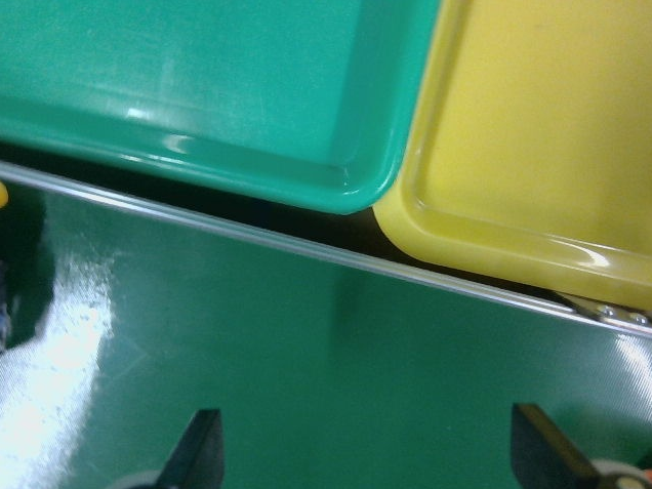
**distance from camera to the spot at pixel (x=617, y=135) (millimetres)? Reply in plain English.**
The camera is separated from the spot at pixel (x=617, y=135) by 244 mm.

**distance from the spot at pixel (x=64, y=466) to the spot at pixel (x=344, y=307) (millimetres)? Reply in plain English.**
Measured point to point, the spot at pixel (x=64, y=466) and the spot at pixel (x=344, y=307) are 146 mm apart.

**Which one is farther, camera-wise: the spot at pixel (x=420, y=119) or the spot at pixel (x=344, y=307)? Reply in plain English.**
Of the pair the spot at pixel (x=420, y=119) and the spot at pixel (x=344, y=307), the one farther out is the spot at pixel (x=420, y=119).

